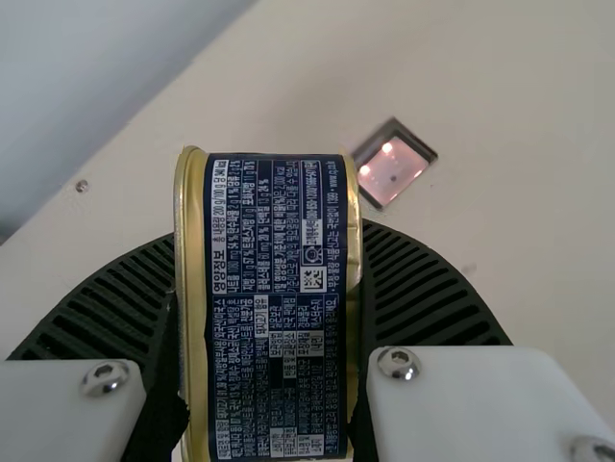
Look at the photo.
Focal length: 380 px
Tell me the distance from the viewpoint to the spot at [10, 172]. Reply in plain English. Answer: The spot at [10, 172] has a depth from the camera of 0.368 m.
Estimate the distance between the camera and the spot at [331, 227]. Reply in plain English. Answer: Measured from the camera, the spot at [331, 227] is 0.098 m away.
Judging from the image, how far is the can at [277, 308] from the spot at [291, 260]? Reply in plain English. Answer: The can at [277, 308] and the spot at [291, 260] are 0.013 m apart.
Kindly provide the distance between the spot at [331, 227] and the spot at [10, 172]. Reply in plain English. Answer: The spot at [331, 227] and the spot at [10, 172] are 0.409 m apart.
